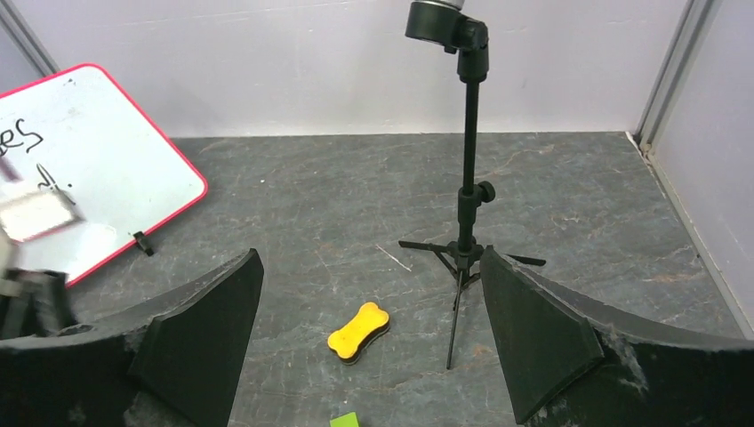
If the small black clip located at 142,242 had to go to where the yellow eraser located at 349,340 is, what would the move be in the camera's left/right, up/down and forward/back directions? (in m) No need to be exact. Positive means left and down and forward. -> (-0.33, 0.10, -0.16)
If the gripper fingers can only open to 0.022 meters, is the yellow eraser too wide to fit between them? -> Yes.
